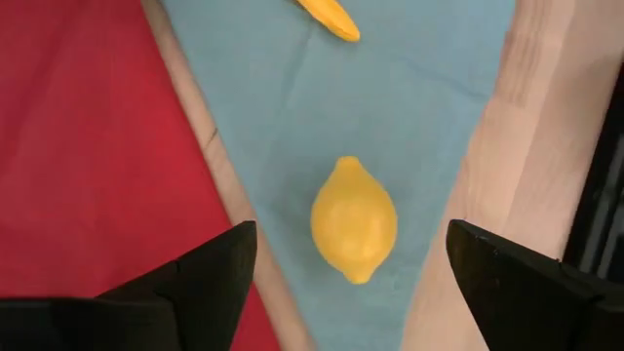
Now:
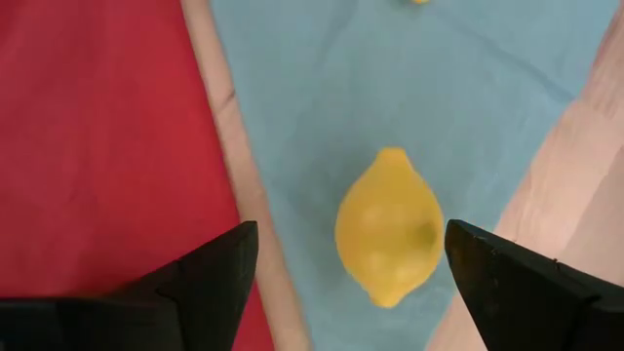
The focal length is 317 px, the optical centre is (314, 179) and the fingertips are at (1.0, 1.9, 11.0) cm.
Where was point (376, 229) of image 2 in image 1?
[342, 221]
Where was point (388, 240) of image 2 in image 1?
[352, 228]
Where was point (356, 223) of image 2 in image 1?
[326, 218]
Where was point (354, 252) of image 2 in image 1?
[327, 241]
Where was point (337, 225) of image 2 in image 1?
[312, 222]
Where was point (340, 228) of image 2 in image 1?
[314, 224]
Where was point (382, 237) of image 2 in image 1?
[347, 227]
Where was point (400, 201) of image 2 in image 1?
[359, 197]
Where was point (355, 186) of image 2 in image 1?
[322, 190]
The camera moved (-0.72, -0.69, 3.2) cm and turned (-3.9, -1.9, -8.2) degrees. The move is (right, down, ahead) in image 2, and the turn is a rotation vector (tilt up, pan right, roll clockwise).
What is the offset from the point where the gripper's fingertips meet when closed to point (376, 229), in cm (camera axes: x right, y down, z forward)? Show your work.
Match in image 1: (342, 221)
Lens distortion: small
With the camera's turn undone = (342, 221) rotated by (3.9, 1.9, 8.2) degrees = (348, 204)
Parallax in x = 348 - 376 = -28 px
Pixels from centre = 348 - 314 = 34 px
Depth = (focal length × move right - pixels from centre × move ahead) / parallax = (317 × (-0.72) - 34 × 3.2) / (-28) = (-228.24 - 108.8) / (-28) = -337.04 / (-28) = 12.0 cm
Right of the camera = (x - centre x) × depth / focal length = (376 - 314) × 12.0 / 317 = 2.3 cm
Down from the camera = (y - centre y) × depth / focal length = (229 - 179) × 12.0 / 317 = 1.9 cm
Offset = (right, down, depth) - fingertips = (2.3, 1.9, 12.0) - (1.0, 1.9, 11.0) = (1.3, 0.0, 1.0) cm
Is that point where the fingertips would close? maybe
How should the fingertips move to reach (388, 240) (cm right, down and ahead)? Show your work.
Match in image 1: (352, 228)
Lens distortion: small
With the camera's turn undone = (352, 228) rotated by (3.9, 1.9, 8.2) degrees = (356, 212)
Parallax in x = 356 - 388 = -32 px
Pixels from centre = 356 - 314 = 42 px
Depth = (focal length × move right - pixels from centre × move ahead) / parallax = (317 × (-0.72) - 42 × 3.2) / (-32) = (-228.24 - 134.4) / (-32) = -362.64 / (-32) = 11.3 cm
Right of the camera = (x - centre x) × depth / focal length = (388 - 314) × 11.3 / 317 = 2.6 cm
Down from the camera = (y - centre y) × depth / focal length = (240 - 179) × 11.3 / 317 = 2.2 cm
Offset = (right, down, depth) - fingertips = (2.6, 2.2, 11.3) - (1.0, 1.9, 11.0) = (1.6, 0.3, 0.3) cm
Is that point where the fingertips would close? yes
